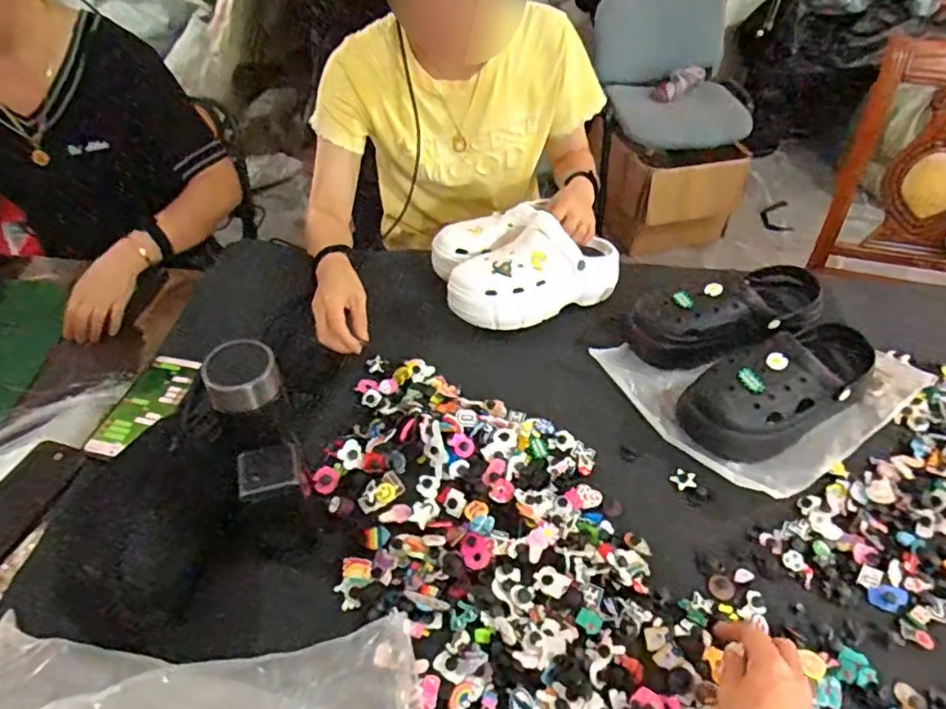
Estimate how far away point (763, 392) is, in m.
0.677
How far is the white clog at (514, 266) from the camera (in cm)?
82.9
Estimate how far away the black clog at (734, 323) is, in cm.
80.8
